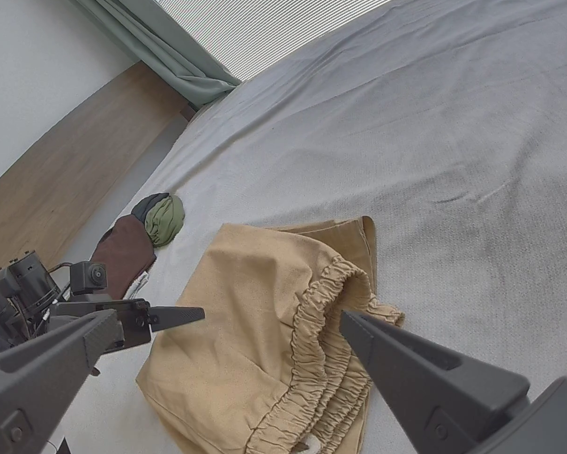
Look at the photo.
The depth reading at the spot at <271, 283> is 21.7 centimeters.
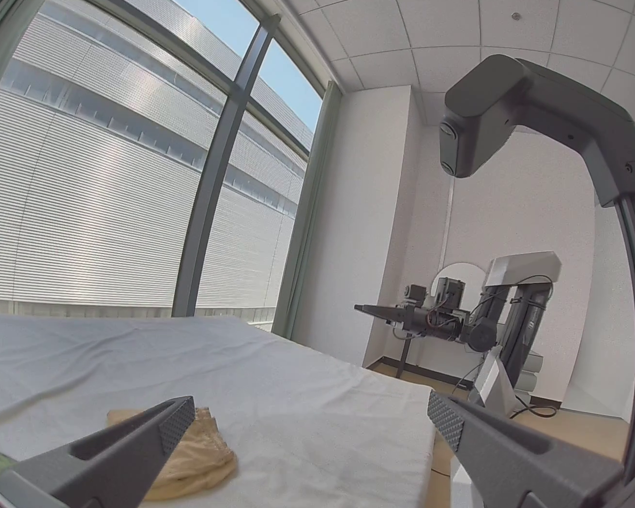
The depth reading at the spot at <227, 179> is 169.6 centimeters.
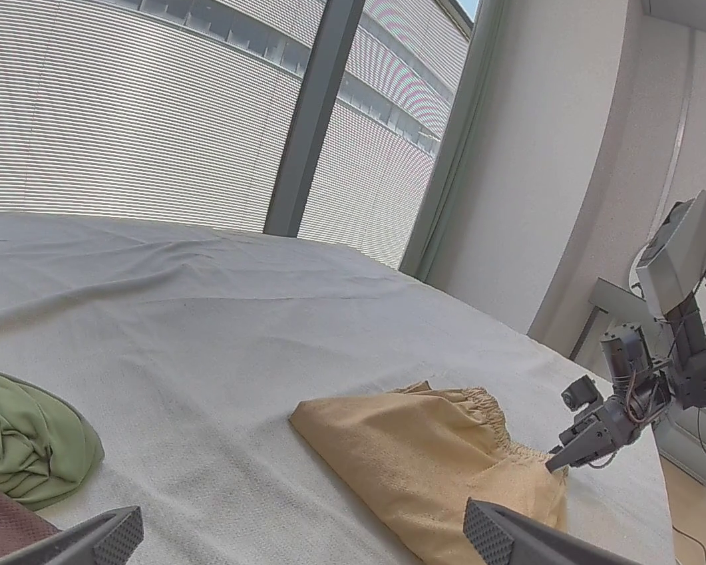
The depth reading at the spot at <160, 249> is 72.6 centimeters.
